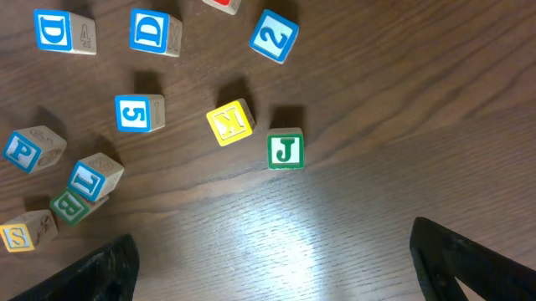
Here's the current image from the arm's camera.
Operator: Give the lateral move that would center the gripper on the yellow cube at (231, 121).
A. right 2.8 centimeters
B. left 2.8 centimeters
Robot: B. left 2.8 centimeters
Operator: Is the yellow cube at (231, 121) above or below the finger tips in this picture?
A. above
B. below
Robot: A. above
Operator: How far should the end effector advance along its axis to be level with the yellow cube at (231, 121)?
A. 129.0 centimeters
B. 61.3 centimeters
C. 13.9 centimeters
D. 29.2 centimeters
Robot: C. 13.9 centimeters
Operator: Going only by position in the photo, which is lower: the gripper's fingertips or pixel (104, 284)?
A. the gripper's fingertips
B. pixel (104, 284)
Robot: B. pixel (104, 284)
